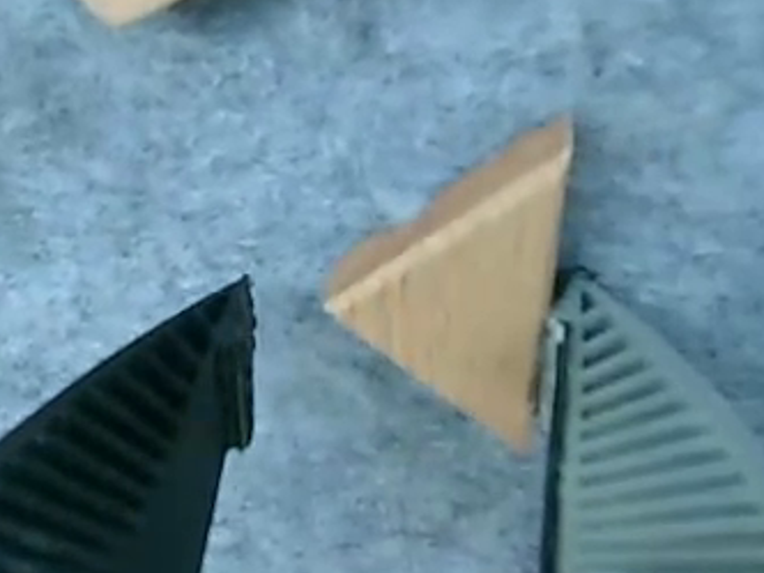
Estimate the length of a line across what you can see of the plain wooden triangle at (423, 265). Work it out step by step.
True size ≈ 2.3 cm
Edge pixels: (349, 255), (551, 284)
Size in the image = √((551 − 349)² + (284 − 255)²) = 204 px
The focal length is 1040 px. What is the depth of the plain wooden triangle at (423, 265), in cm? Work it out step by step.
Depth = focal length × true size / size in the image = 1040 × 2.3 / 204 = 11.7 cm
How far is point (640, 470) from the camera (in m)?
0.09
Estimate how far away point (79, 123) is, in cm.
11.4
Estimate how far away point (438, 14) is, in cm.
9.8
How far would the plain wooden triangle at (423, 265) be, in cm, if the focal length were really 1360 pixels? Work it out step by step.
Depth = focal length × true size / size in the image = 1360 × 2.3 / 204 = 15.3 cm
